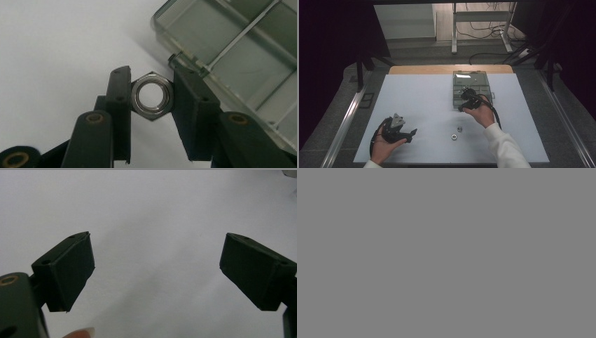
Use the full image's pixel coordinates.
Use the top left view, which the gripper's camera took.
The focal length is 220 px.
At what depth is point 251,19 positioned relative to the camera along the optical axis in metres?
0.17

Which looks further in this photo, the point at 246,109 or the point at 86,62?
the point at 86,62

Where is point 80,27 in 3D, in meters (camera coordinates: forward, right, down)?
(0.186, -0.061, -0.051)

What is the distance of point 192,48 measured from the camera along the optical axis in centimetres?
17.7

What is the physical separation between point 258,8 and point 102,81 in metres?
0.13

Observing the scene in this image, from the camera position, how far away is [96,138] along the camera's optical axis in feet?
0.20

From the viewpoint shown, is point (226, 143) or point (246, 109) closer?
point (226, 143)

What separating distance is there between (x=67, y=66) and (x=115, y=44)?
4.6 centimetres

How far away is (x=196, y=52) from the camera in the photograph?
177mm

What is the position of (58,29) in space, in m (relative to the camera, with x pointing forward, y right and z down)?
(0.187, -0.082, -0.049)

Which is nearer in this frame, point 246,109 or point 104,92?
point 246,109

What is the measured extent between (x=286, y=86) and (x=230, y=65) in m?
0.04

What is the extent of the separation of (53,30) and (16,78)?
0.180ft

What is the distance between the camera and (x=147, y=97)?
0.572 feet

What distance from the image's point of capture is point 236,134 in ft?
0.21

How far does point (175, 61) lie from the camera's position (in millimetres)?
150

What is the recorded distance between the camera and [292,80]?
16.4 centimetres

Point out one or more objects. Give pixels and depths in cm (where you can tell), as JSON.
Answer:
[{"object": "clear compartment box", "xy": [269, 31]}, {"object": "small silver hex nut", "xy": [151, 95], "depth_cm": 17.5}]
